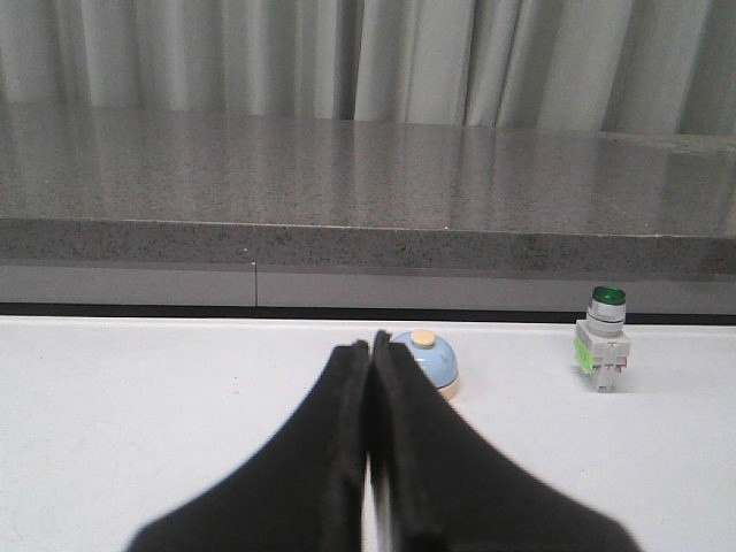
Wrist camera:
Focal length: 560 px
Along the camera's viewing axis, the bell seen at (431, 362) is 427 millimetres out.
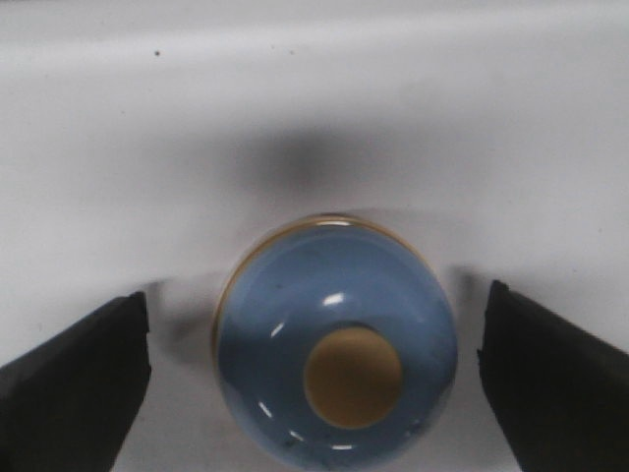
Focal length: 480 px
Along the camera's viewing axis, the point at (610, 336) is 149 millimetres out.
